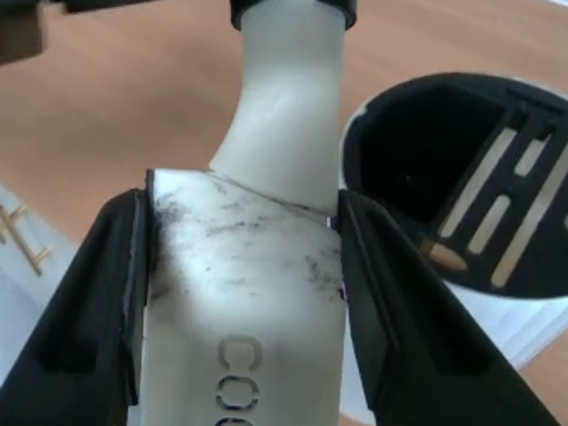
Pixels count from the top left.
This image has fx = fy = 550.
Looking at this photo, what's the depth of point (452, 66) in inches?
26.8 inches
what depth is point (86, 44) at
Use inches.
27.8 inches
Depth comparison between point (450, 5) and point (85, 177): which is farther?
point (450, 5)
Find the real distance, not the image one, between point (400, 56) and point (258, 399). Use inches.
24.8 inches
